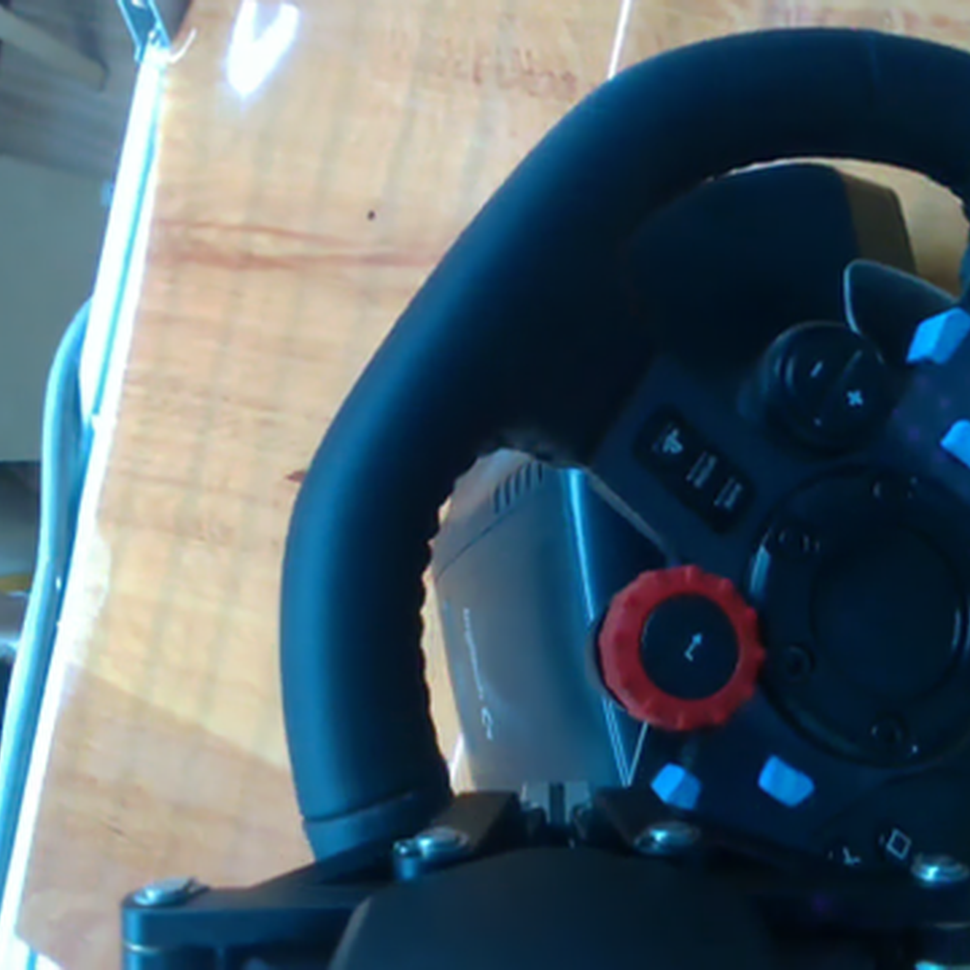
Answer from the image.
Q1. Looking at this photo, what's the depth of the steering wheel (centimetres)?
A1. 25.0 cm

Q2. i wonder if the red knob is wider than 1 cm
Yes or no?
A2. Yes

Q3. Distance between the red knob located at [680, 631] and the steering wheel located at [518, 362] please
(Unit: centimetres)
A3. 6.7 cm

Q4. How far into the scene is the red knob, counting from the camera (centimetres)?
A4. 26.0 cm

